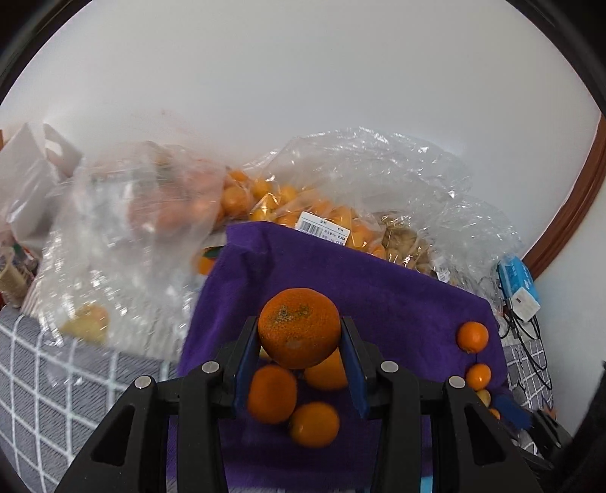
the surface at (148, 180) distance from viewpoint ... 17.2 centimetres
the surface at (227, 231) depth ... 21.2 centimetres
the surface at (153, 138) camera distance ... 26.0 centimetres
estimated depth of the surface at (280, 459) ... 11.5 centimetres
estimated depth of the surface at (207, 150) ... 28.2 centimetres
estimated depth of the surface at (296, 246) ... 22.3 centimetres
